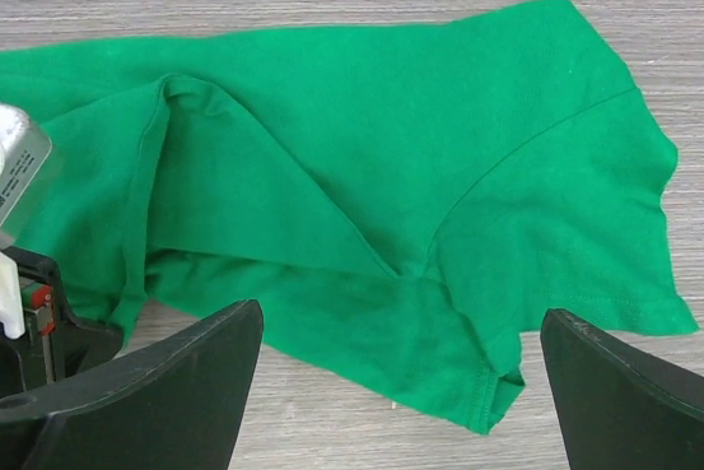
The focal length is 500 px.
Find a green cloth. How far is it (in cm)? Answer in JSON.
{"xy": [413, 187], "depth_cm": 28.9}
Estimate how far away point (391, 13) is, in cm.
30.5
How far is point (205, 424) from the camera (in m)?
0.110
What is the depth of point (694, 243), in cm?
31.9
